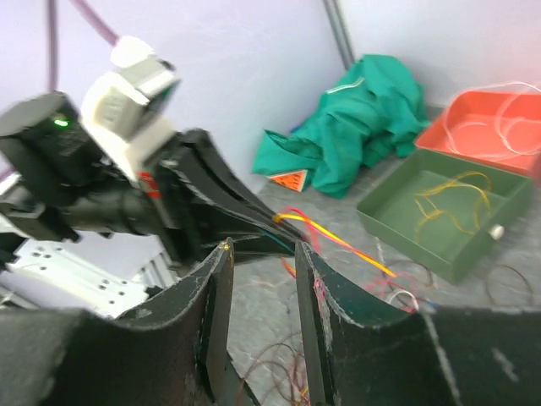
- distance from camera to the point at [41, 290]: 733 mm
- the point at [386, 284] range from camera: 528 mm
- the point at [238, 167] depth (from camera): 895 mm
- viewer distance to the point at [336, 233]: 648 mm
